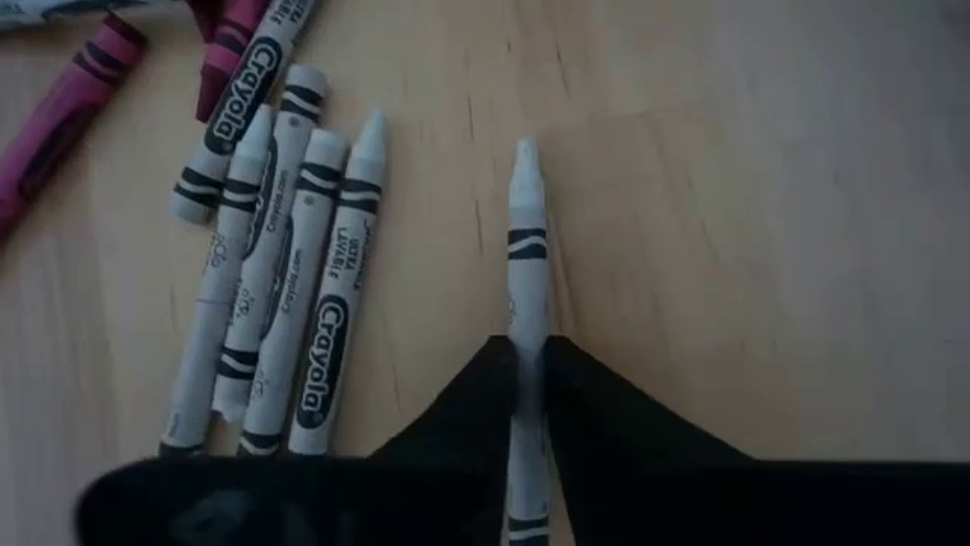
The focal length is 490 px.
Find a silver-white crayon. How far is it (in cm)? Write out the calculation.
Location: (305, 90)
Edges: (223, 418), (310, 67)
Span in the image = √((310 - 223)² + (418 - 67)²) = 362 px
Actual span ≈ 7.7 cm
Distance from the camera = focal length · actual span / span in the image = 490 · 7.7 / 362 = 10.4 cm
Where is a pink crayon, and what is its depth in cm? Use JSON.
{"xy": [106, 59], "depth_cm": 11.1}
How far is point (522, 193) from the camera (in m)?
0.104
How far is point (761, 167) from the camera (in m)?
0.103
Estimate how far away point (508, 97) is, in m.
0.107
